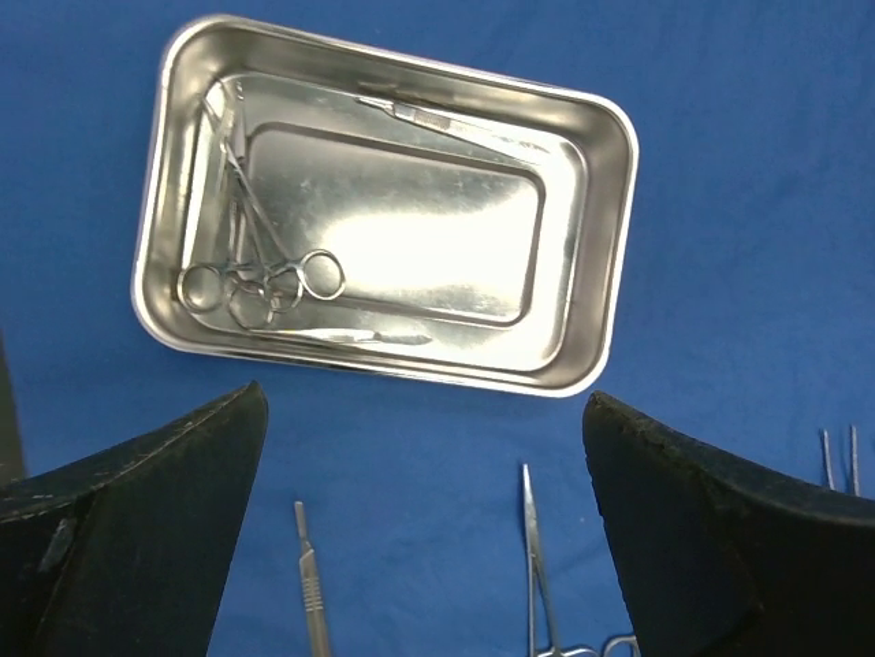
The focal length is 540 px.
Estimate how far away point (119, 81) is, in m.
0.281
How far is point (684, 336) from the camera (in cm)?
33.3
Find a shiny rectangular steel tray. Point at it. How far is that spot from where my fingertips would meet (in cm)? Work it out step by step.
Where the fingertips would meet: at (421, 400), depth ≈ 14.9 cm
Shiny rectangular steel tray: at (479, 249), depth ≈ 31.3 cm
Forward = object depth − fingertip depth = 31.3 − 14.9 = 16.4 cm
Right of the fingertips ≈ 3.2 cm
Down from the fingertips ≈ -6.7 cm
Distance = √(forward² + right² + down²) = √(16.4² + 3.2² + (-6.7)²) = 18.0 cm
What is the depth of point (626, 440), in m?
0.115
